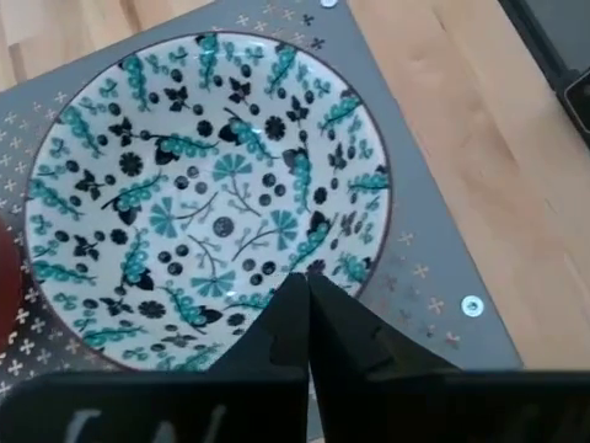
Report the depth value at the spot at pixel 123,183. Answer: Approx. 6.1 in.
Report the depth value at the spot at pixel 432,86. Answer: Approx. 14.5 in.
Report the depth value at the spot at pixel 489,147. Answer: Approx. 13.8 in.
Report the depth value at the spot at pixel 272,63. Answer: Approx. 5.5 in.
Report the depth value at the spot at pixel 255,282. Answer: Approx. 6.1 in.
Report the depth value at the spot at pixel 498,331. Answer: Approx. 6.8 in.
